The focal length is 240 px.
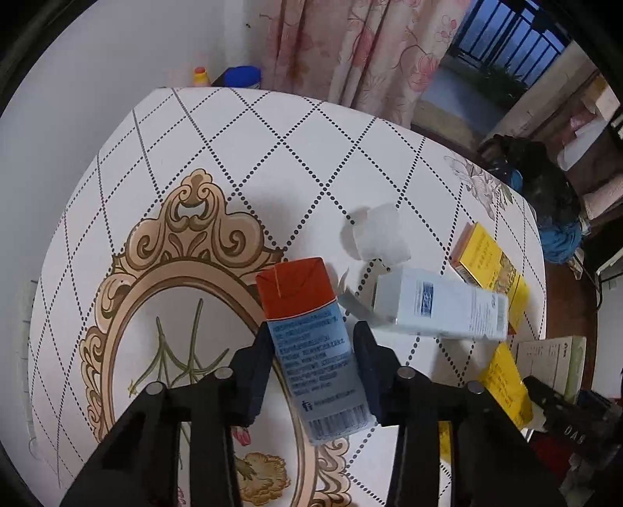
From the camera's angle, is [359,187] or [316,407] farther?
[359,187]

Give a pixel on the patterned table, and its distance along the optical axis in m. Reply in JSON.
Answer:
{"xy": [218, 155], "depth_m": 0.169}

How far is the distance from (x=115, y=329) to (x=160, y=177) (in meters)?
0.123

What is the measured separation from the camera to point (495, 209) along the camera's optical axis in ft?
0.659

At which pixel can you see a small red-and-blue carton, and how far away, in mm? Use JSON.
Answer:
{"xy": [311, 343], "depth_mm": 100}

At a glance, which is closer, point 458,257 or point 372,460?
point 372,460

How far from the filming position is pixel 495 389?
0.327 feet

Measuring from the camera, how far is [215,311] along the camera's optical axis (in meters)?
0.137

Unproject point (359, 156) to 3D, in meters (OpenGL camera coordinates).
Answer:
(0.039, 0.092, -0.187)

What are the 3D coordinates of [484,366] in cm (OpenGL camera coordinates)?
(14.5, -8.6, -15.0)

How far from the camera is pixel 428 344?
14.9 cm

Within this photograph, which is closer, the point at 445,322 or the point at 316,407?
the point at 316,407

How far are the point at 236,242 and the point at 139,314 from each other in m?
0.086

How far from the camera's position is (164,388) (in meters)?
0.064

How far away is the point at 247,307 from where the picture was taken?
140 millimetres

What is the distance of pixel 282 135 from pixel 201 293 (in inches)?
5.64

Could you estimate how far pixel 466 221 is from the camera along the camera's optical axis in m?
0.187

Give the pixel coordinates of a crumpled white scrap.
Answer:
(379, 238)

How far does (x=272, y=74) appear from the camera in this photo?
573mm

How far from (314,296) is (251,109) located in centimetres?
19.4
